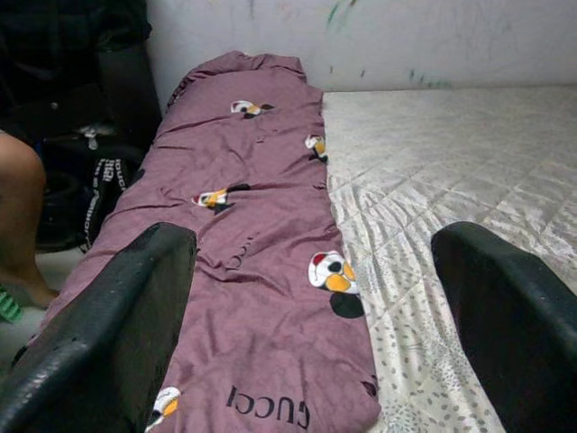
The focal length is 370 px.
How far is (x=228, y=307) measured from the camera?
526 mm

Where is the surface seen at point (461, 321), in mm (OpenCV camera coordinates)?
(42, 27, 90)

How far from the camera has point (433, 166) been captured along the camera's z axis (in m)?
0.880

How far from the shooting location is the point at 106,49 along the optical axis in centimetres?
96.5

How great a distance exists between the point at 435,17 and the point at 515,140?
1.807 feet

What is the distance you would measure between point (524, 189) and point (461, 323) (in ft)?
2.750

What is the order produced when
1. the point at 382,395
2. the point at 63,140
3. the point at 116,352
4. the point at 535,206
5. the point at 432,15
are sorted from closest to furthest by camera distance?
the point at 116,352 < the point at 382,395 < the point at 535,206 < the point at 63,140 < the point at 432,15

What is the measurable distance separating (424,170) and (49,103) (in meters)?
1.030

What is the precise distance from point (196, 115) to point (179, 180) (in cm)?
33.3

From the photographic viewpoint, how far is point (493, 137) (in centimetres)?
100.2

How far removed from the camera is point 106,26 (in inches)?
36.93

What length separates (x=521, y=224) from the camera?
2.264 feet

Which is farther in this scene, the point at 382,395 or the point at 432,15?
the point at 432,15

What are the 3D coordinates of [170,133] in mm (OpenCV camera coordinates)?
(-332, -224, 1028)

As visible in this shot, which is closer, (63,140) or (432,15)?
(63,140)

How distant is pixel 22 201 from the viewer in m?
0.808

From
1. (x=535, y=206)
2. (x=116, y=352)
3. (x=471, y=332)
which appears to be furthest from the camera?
(x=535, y=206)

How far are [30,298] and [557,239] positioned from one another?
1.276 metres

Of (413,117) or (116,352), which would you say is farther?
(413,117)

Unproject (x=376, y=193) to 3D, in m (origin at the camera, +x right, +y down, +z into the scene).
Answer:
(0.188, -0.042, 0.792)

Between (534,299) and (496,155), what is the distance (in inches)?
38.90

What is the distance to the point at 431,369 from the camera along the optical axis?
462mm

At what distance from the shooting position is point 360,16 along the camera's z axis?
49.06 inches
